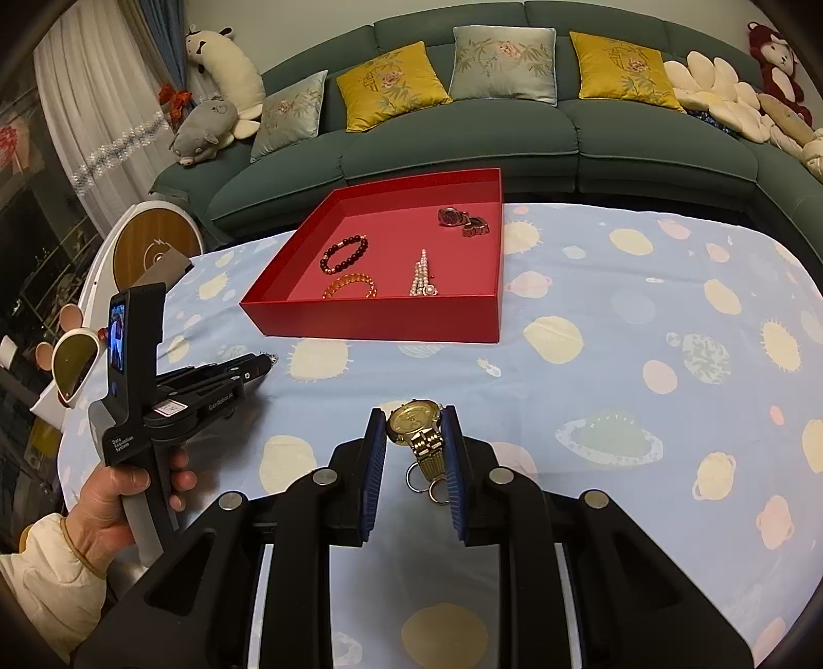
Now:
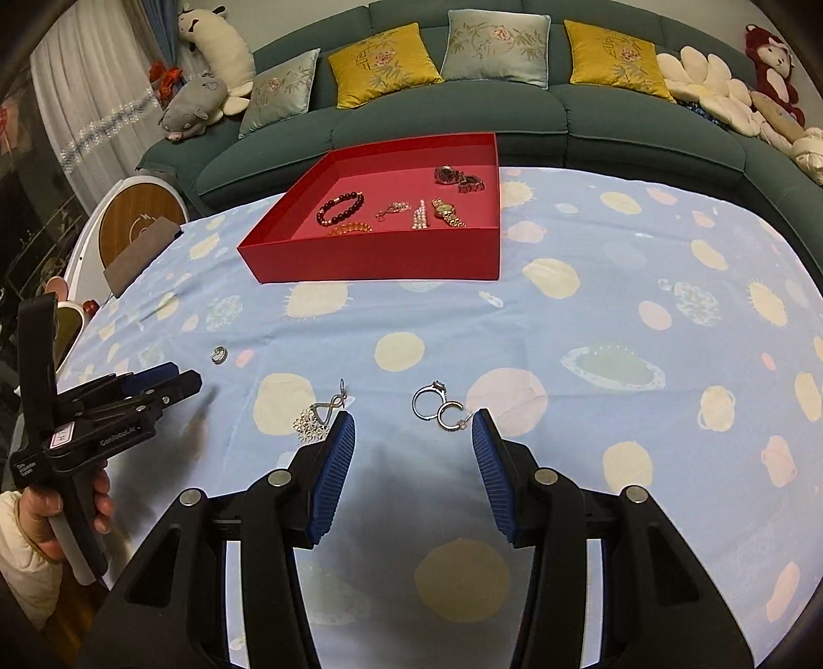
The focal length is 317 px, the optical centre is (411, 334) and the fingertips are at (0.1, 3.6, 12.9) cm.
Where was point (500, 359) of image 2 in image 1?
[494, 433]
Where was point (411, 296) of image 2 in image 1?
[410, 362]
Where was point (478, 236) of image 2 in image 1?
[475, 303]
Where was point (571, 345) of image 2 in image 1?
[567, 417]
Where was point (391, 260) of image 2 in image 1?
[389, 324]
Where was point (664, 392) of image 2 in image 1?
[660, 464]
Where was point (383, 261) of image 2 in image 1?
[382, 325]
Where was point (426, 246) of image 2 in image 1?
[424, 311]
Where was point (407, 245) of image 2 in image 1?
[405, 310]
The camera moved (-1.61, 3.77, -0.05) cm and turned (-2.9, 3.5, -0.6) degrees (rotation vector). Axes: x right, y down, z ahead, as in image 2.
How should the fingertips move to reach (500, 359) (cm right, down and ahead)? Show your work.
In image 1: (494, 433)
Lens distortion: too large to triangulate
Depth by eye ≈ 19.5 cm
Right of the camera = (x - centre x) × depth / focal length = (500 - 411) × 19.5 / 317 = 5.5 cm
Down from the camera = (y - centre y) × depth / focal length = (359 - 334) × 19.5 / 317 = 1.5 cm
Offset = (right, down, depth) - fingertips = (5.5, 1.5, 19.5) - (0.1, 3.6, 12.9) = (5.4, -2.1, 6.6) cm
Would closing now pinch that exact spot? no
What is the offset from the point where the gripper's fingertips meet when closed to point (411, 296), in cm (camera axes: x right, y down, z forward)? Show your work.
In image 1: (410, 362)
Lens distortion: small
With the camera's turn undone = (410, 362) rotated by (2.9, -3.5, 0.6) degrees = (390, 346)
Parallax in y = 346 - 296 = 50 px
Pixels from centre = 346 - 334 = 12 px
Depth = (focal length × move down - pixels from centre × move ahead) / parallax = (317 × 3.77 - 12 × (-0.05)) / 50 = (1195.09 - (-0.6)) / 50 = 1195.69 / 50 = 23.9 cm
Right of the camera = (x - centre x) × depth / focal length = (411 - 411) × 23.9 / 317 = 0.0 cm
Down from the camera = (y - centre y) × depth / focal length = (296 - 334) × 23.9 / 317 = -2.9 cm
Offset = (right, down, depth) - fingertips = (0.0, -2.9, 23.9) - (0.1, 3.6, 12.9) = (-0.1, -6.5, 11.0) cm
Would closing now pinch that exact spot? no
